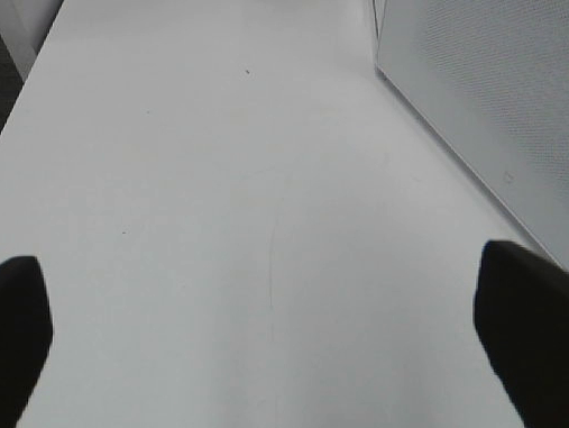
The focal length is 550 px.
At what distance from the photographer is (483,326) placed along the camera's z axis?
0.124 meters

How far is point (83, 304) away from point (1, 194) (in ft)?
0.444

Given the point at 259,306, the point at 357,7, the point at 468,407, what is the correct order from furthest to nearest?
the point at 357,7
the point at 259,306
the point at 468,407

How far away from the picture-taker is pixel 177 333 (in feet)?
1.256

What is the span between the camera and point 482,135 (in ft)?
1.391

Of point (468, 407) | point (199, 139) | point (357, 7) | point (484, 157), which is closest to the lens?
point (468, 407)

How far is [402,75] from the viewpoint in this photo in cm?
49.2

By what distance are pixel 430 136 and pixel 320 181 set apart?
11.0 centimetres

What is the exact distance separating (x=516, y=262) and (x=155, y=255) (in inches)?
13.45

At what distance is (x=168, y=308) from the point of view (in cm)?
39.3

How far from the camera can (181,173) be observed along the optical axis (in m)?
0.466

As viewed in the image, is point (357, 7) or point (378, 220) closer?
point (378, 220)

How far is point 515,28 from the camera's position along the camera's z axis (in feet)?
1.157

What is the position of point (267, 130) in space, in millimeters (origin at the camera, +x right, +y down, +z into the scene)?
(-15, -75, 494)

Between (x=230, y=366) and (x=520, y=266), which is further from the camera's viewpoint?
(x=230, y=366)

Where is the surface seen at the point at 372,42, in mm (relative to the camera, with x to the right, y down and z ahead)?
(90, -177, 567)

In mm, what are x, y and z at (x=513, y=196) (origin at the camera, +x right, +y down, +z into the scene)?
(169, -14, 419)

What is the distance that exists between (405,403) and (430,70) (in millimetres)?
257

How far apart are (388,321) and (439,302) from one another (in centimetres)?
3.9

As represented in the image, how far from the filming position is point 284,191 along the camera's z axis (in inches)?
17.87

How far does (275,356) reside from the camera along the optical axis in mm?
373

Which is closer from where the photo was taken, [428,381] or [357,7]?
[428,381]

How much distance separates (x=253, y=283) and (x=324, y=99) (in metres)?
0.203
